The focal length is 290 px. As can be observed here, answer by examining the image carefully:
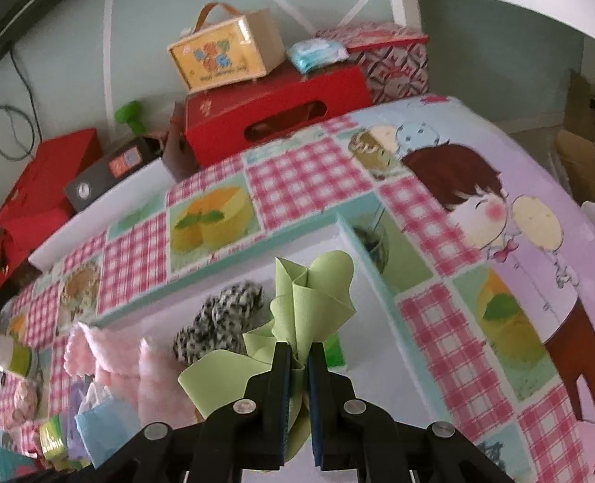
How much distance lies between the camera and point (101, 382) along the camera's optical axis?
0.588 feet

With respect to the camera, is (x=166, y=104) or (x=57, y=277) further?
(x=166, y=104)

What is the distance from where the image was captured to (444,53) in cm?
64.9

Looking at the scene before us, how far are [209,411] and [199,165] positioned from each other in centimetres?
43.1

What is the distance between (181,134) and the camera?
21.27 inches

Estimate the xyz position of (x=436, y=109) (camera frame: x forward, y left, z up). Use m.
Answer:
(0.359, -0.204, 0.202)

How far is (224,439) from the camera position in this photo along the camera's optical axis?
58 mm

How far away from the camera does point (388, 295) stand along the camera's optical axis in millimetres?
189

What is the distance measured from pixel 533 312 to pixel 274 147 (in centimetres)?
36.1

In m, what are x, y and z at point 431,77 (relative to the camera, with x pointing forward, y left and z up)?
(0.705, -0.403, 0.514)

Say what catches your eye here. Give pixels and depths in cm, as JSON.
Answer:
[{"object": "desk", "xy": [500, 310], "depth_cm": 17.7}, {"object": "floppy green cloth", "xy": [313, 292], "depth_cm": 11.4}]

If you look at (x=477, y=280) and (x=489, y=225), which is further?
(x=489, y=225)

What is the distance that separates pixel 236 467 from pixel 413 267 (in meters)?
0.210

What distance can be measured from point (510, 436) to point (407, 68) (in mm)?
639

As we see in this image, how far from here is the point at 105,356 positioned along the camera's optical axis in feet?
0.602

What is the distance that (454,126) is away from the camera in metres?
0.319

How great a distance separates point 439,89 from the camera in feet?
2.428

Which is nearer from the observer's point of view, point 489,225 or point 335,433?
point 335,433
